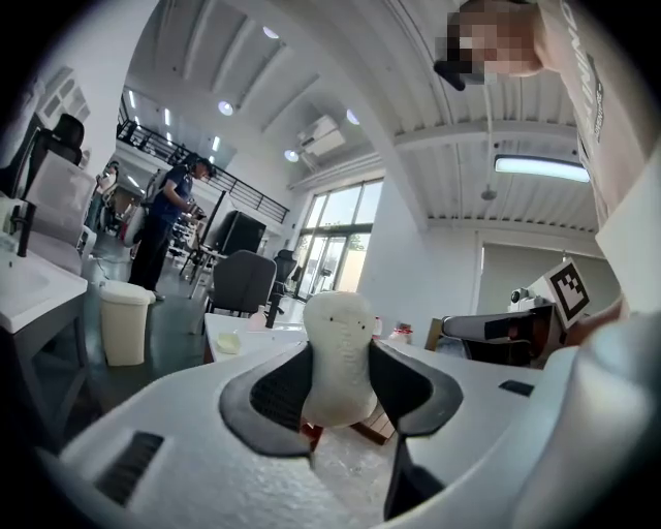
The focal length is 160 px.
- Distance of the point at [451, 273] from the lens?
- 2421 mm, roughly.
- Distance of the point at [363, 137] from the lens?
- 4137 mm, roughly.
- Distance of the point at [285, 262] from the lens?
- 2308 mm, roughly.
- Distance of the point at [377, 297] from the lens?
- 3191 mm, roughly.
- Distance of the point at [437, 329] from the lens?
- 2265 mm, roughly.
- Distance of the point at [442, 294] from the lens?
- 2430 mm, roughly.
